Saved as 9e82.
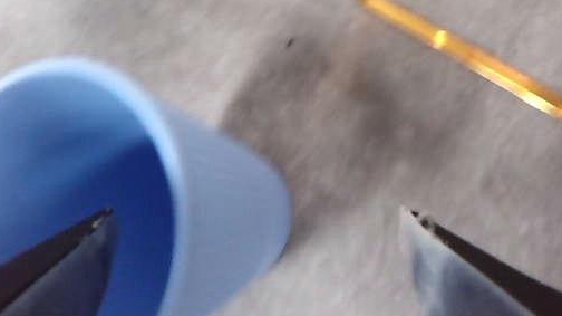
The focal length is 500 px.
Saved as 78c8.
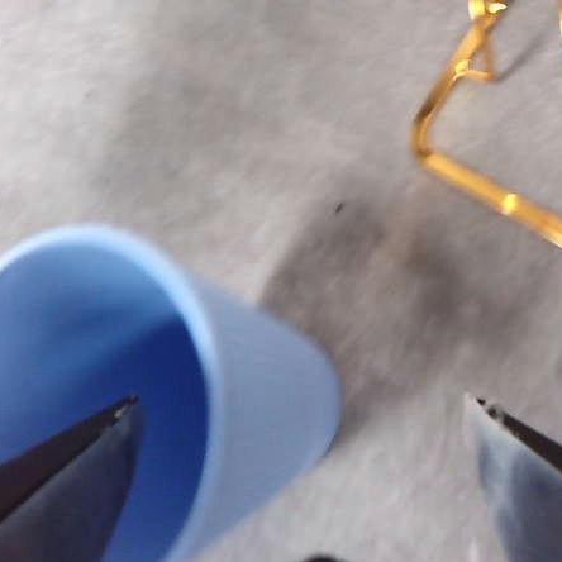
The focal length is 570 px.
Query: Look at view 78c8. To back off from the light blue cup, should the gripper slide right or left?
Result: right
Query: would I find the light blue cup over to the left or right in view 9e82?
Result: left
